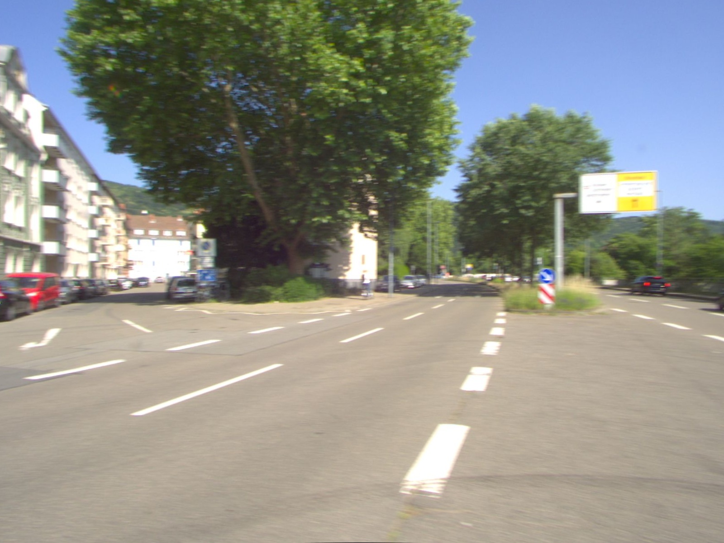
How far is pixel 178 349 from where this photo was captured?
372 inches

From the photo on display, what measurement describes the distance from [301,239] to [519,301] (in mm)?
13999

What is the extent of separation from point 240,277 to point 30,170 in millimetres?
17009

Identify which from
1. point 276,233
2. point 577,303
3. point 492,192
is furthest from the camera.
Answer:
point 492,192

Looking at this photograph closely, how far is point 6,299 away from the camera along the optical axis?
15861 millimetres

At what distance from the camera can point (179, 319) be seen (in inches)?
639

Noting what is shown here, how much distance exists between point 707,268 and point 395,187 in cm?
3171

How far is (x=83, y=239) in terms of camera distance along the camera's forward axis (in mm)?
49927

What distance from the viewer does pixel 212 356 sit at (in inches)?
337

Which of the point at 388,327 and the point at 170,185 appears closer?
the point at 388,327

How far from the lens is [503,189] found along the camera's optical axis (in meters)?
29.2

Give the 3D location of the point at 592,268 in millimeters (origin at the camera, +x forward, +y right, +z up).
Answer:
(76267, 39439, 444)

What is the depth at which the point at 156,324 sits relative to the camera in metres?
14.5

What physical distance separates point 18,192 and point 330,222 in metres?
21.9

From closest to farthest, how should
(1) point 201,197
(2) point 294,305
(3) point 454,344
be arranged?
(3) point 454,344 → (2) point 294,305 → (1) point 201,197

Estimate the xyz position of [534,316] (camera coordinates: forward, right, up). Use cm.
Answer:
(1680, 653, -162)

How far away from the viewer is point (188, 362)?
791cm

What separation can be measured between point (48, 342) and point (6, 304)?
7.13m

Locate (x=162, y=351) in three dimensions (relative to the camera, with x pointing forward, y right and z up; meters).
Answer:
(9.19, -4.16, -1.60)

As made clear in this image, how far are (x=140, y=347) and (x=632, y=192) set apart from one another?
1074 inches

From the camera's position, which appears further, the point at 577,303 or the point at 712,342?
the point at 577,303

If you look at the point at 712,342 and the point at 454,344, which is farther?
the point at 712,342

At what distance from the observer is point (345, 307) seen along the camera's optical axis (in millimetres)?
21927
